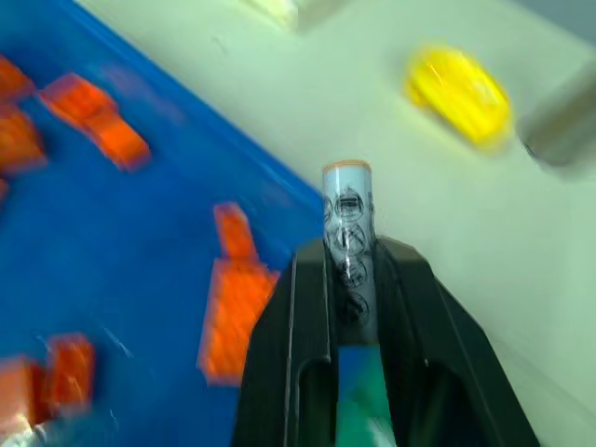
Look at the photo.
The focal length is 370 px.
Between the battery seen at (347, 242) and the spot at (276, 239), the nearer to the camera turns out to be the battery seen at (347, 242).
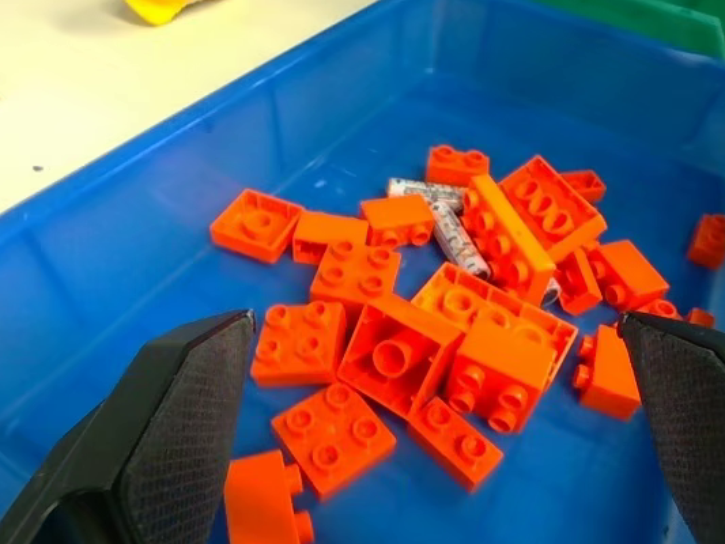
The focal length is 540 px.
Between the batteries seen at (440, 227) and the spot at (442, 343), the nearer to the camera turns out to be the spot at (442, 343).
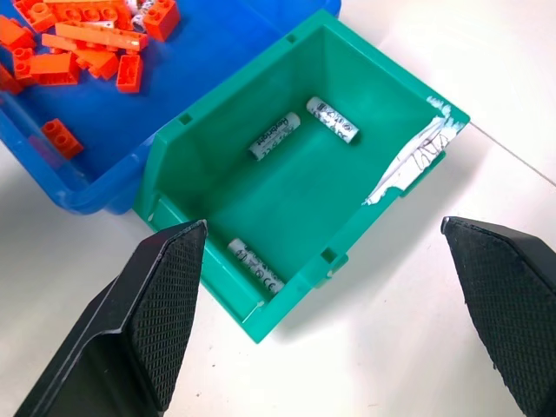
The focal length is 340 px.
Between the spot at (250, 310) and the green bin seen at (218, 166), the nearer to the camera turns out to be the spot at (250, 310).
